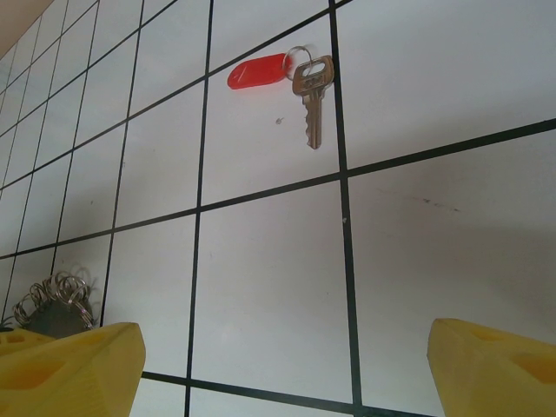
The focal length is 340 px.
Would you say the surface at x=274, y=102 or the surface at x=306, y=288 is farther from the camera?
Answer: The surface at x=274, y=102.
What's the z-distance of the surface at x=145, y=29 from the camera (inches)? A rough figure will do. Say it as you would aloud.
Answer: Thirteen inches.
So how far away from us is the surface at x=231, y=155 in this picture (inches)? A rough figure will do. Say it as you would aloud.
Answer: Eight inches.
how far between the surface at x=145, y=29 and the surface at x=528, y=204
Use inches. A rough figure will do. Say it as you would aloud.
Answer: Thirteen inches.
